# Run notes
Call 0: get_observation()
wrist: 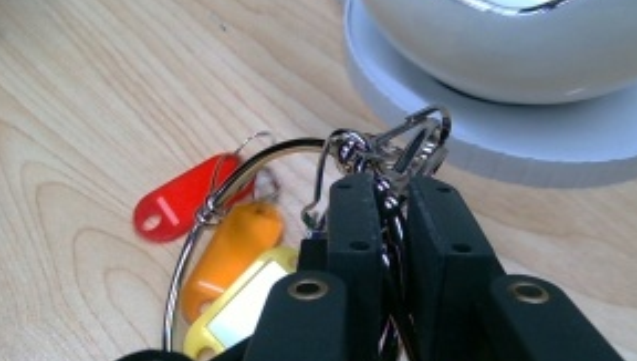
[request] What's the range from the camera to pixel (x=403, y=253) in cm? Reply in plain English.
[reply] Around 9.9 cm.
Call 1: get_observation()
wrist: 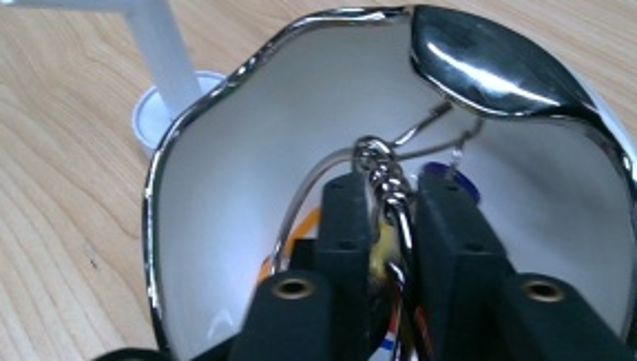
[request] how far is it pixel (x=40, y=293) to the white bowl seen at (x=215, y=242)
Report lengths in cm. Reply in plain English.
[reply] It comes to 10.9 cm.
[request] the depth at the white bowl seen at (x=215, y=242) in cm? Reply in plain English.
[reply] 16.0 cm.
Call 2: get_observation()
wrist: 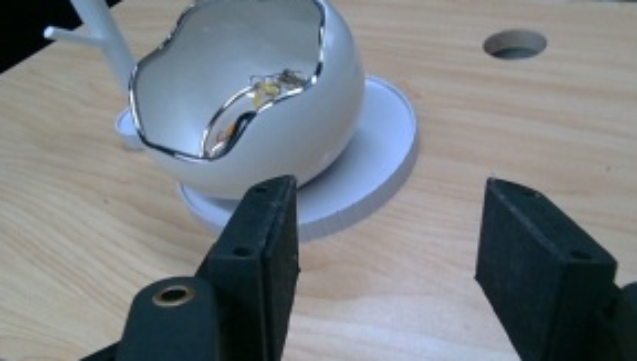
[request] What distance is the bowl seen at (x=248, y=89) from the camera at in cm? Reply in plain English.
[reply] 32.9 cm.
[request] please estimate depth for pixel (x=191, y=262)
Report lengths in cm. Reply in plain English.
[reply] It's roughly 29.3 cm from the lens.
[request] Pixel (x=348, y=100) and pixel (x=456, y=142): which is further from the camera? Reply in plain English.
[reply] Pixel (x=456, y=142), I'd say.
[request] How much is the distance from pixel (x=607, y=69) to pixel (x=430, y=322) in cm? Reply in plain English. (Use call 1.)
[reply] approx 24.0 cm
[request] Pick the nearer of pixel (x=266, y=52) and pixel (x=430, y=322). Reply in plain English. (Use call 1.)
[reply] Pretty sure it's pixel (x=430, y=322).
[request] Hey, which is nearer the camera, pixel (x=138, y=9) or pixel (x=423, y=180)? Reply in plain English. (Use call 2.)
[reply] Pixel (x=423, y=180), I think.
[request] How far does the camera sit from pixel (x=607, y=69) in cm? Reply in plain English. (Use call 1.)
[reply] 26.0 cm or so.
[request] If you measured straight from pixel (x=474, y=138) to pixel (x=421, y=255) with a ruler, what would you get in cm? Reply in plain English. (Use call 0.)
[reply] The distance is about 10.1 cm.
